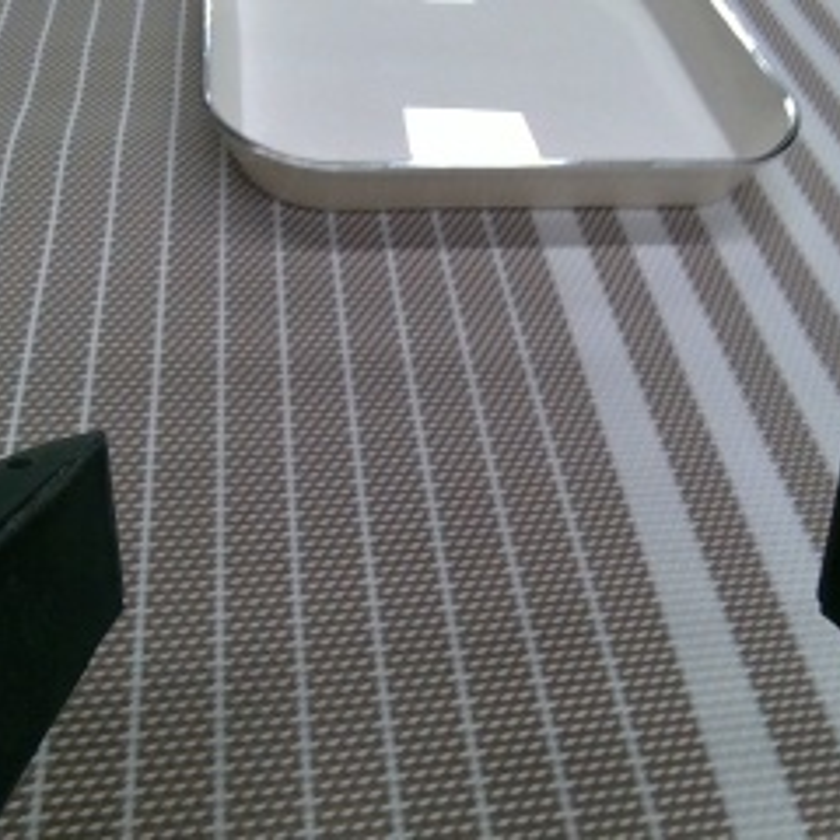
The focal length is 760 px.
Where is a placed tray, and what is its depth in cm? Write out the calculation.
Pixel: (484, 96)
Edge pixels: (208, 104), (792, 104)
Apparent span = 792 - 208 = 584 px
Physical span ≈ 15.1 cm
Depth = focal length * physical span / apparent span = 760 * 15.1 / 584 = 19.7 cm
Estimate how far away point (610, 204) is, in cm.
19.0
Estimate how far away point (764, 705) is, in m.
0.124
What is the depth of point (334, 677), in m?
0.120
